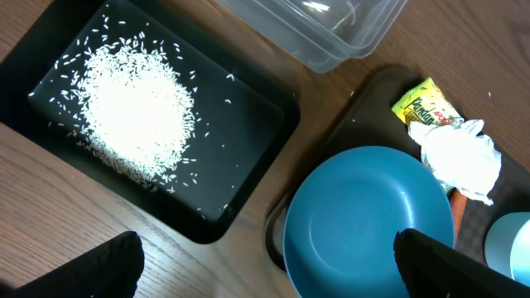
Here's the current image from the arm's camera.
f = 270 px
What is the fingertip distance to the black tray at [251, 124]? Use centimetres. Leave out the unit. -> 24.0
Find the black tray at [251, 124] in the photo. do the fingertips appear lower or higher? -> lower
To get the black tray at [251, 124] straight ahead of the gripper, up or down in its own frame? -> down
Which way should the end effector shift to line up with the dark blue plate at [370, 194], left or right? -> right
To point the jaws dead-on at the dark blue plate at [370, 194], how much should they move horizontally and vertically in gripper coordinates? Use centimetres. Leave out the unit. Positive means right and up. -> [13.2, -12.8]
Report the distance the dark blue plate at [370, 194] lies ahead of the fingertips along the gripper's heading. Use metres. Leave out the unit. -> 0.210
